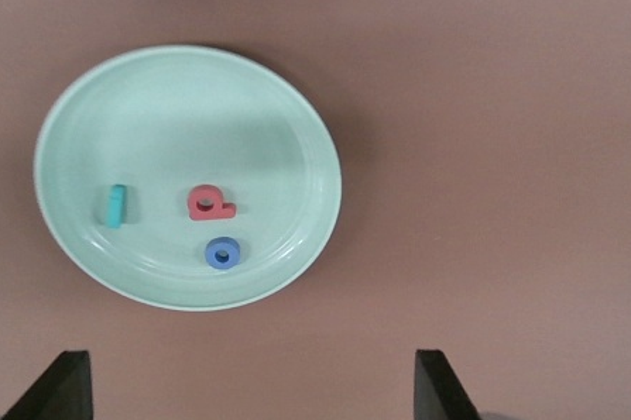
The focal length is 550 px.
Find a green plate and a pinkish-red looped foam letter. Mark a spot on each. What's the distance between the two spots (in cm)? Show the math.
Green plate: pixel (161, 121), depth ≈ 36.0 cm
Pinkish-red looped foam letter: pixel (205, 199), depth ≈ 38.4 cm
Offset across the image ≈ 5.9 cm
Depth offset = 38.4 - 36.0 = 2.4 cm
Straight-line distance = sqrt(offset across the image^2 + depth offset^2) = sqrt(5.9^2 + 2.4^2) = 6.4 cm
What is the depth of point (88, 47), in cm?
34.2
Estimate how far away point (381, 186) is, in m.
0.394
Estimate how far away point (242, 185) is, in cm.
38.2
